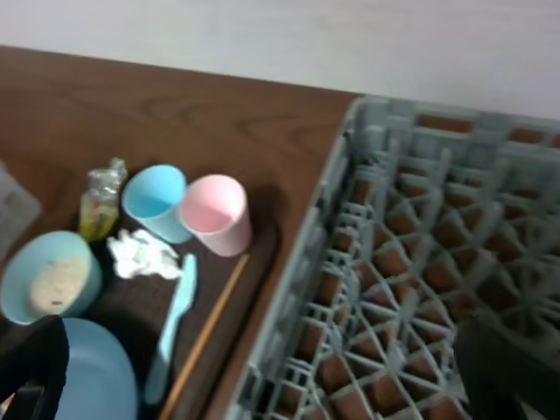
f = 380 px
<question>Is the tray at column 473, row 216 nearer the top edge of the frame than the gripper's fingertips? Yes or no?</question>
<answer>Yes</answer>
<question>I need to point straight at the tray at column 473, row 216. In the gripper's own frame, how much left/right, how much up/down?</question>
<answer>Right by 23.6 cm and down by 11.6 cm</answer>
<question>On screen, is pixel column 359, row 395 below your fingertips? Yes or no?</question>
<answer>Yes</answer>
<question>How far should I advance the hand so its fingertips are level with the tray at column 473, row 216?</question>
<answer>31.7 cm</answer>
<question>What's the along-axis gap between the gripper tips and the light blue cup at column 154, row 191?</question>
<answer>36.2 cm</answer>
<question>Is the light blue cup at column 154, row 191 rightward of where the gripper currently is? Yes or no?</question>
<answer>No</answer>
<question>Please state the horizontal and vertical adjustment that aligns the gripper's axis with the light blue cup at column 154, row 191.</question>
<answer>Left by 13.8 cm and down by 10.5 cm</answer>
